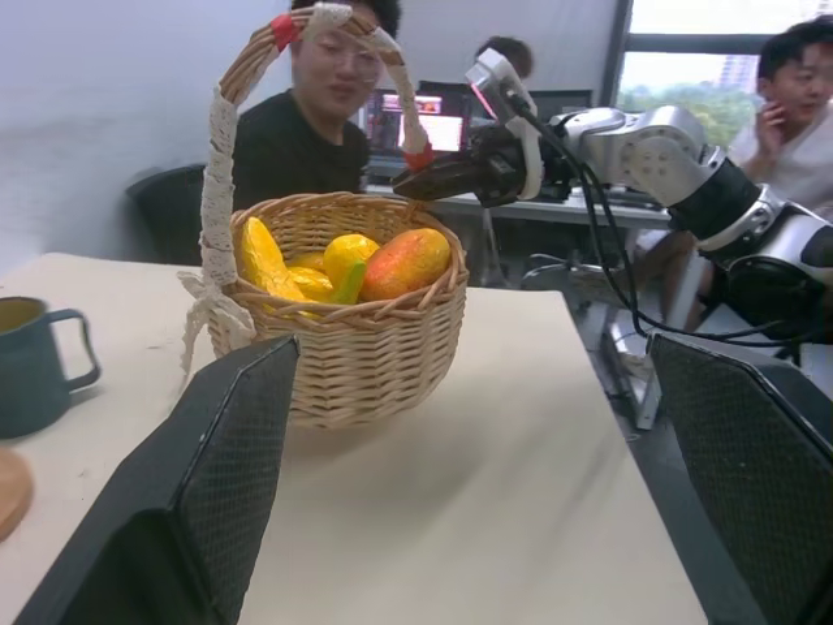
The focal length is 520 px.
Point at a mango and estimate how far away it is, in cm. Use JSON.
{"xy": [411, 261], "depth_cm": 36.5}
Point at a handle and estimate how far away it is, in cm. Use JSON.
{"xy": [59, 315], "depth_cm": 41.8}
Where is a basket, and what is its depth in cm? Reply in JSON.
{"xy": [374, 357], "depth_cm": 30.5}
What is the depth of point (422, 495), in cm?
35.1
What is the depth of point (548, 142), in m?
0.382
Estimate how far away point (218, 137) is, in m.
0.257
